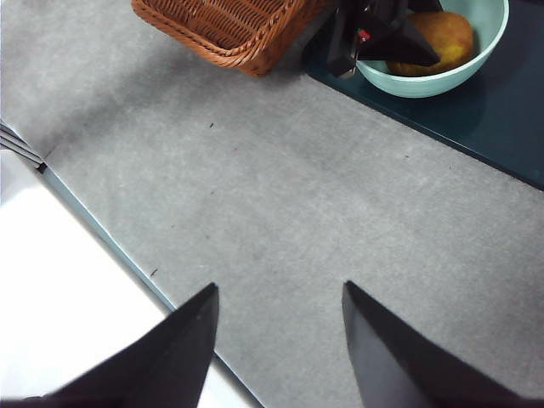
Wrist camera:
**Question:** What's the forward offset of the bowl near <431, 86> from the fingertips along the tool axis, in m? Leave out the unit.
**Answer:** 0.200

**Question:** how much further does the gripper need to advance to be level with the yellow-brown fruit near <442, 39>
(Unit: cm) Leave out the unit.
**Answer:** 21.8

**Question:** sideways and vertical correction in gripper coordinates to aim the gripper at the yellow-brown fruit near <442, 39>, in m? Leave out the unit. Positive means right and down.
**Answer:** 0.126, -0.082

